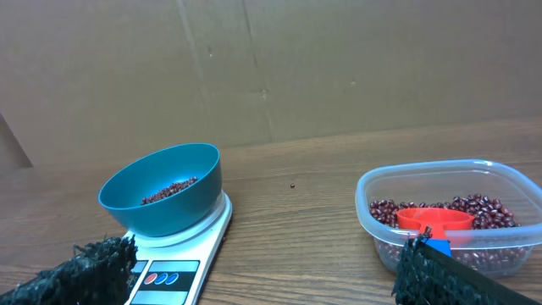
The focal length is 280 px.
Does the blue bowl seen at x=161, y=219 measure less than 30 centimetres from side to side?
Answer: Yes.
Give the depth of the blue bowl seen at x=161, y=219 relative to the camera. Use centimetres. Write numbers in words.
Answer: Thirty-two centimetres.
